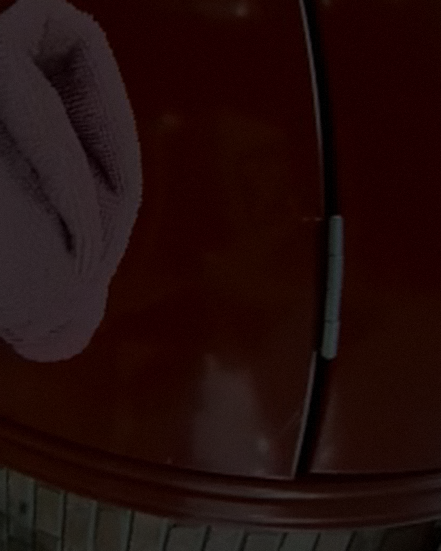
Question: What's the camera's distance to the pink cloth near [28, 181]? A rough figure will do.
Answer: The distance from the camera to the pink cloth near [28, 181] is 7 centimeters.

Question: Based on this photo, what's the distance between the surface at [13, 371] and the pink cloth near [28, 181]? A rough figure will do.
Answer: The estimated distance from the pink cloth near [28, 181] to the surface at [13, 371] is 7 centimeters.

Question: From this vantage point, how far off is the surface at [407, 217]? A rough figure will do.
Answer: From the lens, the surface at [407, 217] is about 9 centimeters away.

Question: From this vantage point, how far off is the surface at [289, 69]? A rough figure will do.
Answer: The camera is separated from the surface at [289, 69] by 8 centimeters.

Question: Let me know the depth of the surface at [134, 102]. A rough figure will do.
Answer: From the viewpoint of this photo, the surface at [134, 102] is 8 centimeters away.

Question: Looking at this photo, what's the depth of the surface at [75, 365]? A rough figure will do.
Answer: The surface at [75, 365] has a depth from the camera of 9 centimeters.

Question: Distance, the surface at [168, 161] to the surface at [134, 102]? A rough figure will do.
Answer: distance from the surface at [168, 161] to the surface at [134, 102] is roughly 2 centimeters

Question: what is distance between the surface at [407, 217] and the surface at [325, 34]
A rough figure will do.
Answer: Measured point to point, the surface at [407, 217] and the surface at [325, 34] are 6 centimeters apart.

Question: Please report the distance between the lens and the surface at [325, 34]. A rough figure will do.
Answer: The distance between the lens and the surface at [325, 34] is 8 centimeters.

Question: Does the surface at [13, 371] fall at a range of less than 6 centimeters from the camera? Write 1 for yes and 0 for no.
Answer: 0

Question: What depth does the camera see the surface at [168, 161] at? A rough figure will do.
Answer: The camera depth at the surface at [168, 161] is 8 centimeters.

